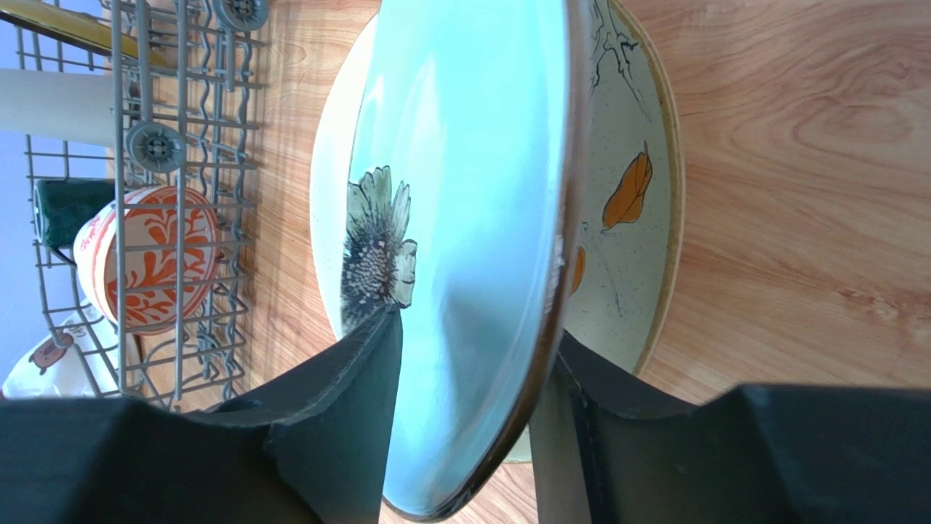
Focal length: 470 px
Depth-wise, along the approach, the cream plate seen at (x=623, y=251) lies in front of the fingers by 2 centimetres.
To bring the tool in line with the cream plate seen at (x=623, y=251), nudge it right.
